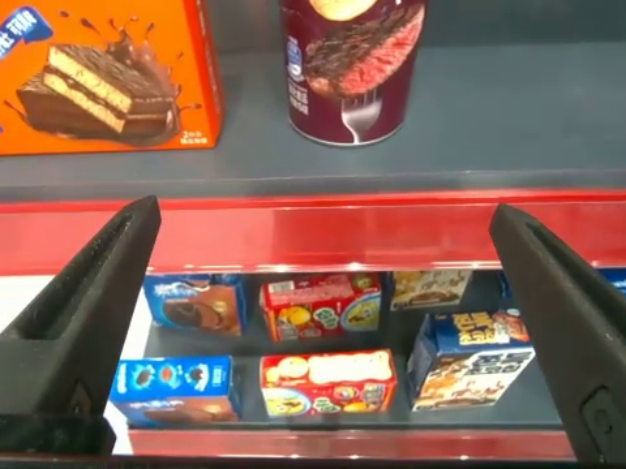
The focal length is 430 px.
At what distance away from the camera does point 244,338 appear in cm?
58.2

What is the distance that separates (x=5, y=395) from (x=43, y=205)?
178 millimetres

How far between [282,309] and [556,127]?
383 mm

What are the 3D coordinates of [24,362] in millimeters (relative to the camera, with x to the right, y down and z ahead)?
(-50, 22, 70)

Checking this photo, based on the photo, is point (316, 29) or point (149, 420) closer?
point (316, 29)

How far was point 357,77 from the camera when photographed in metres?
0.200

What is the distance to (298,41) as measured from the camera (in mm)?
195

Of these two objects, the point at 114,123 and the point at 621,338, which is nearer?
the point at 621,338

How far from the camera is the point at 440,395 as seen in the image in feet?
1.600

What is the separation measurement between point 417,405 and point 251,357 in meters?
0.211

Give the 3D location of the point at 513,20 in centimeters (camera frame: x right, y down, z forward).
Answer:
(13.9, -14.9, 30.3)

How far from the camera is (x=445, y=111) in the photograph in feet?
0.798

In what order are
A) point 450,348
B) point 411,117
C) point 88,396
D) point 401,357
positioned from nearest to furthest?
point 88,396 → point 411,117 → point 450,348 → point 401,357

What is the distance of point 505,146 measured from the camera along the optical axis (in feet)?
0.740

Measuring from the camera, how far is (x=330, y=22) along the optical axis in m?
0.182

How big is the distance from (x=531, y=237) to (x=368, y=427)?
1.504 feet

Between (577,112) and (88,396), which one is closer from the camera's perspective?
(88,396)

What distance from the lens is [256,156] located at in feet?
0.735

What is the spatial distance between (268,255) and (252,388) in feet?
1.193

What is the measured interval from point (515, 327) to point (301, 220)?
1.063ft

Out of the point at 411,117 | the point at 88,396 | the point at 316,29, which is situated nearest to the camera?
the point at 88,396

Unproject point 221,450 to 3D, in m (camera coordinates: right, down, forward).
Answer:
(-0.111, 0.261, 0.504)

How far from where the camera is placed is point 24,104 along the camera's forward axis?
20.5 centimetres
